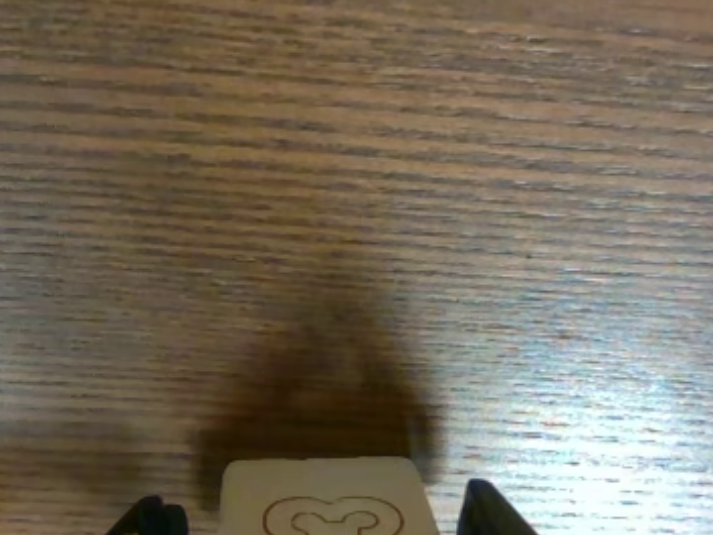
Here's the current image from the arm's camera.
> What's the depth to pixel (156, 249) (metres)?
It's about 0.087 m away.
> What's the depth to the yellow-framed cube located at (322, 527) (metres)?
It's about 0.084 m away.
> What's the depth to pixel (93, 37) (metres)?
It's about 0.078 m away.
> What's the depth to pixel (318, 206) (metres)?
It's about 0.088 m away.
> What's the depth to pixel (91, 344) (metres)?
It's about 0.090 m away.
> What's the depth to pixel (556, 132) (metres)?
It's about 0.089 m away.
